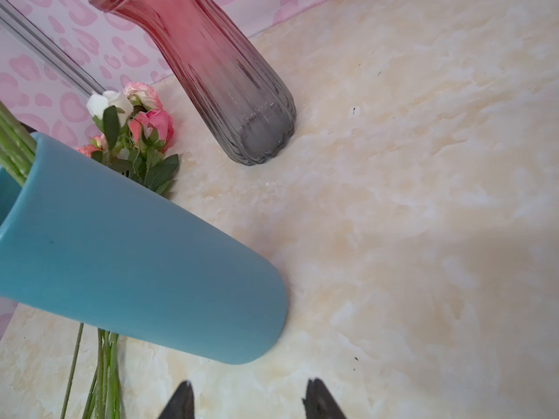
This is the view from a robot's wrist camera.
Q: If the gripper swept sideways toward the blue vase, which of its sides, left or right, would the gripper reach first, as seen from the camera?
A: right
Q: Suppose the image is mirrored so that its left and right trade places. Is the blue vase then on the left or right side?
A: right
